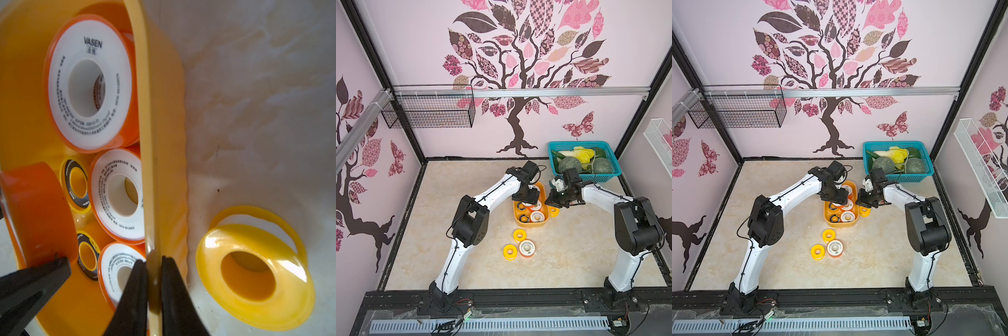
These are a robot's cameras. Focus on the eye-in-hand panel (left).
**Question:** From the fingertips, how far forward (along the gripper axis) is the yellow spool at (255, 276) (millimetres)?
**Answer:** 15 millimetres.

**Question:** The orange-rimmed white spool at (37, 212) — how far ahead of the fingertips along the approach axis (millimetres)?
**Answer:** 19 millimetres.

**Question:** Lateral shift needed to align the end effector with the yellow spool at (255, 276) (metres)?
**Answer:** Right by 0.063 metres.

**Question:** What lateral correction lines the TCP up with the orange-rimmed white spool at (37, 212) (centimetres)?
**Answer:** Left by 6.6 centimetres.

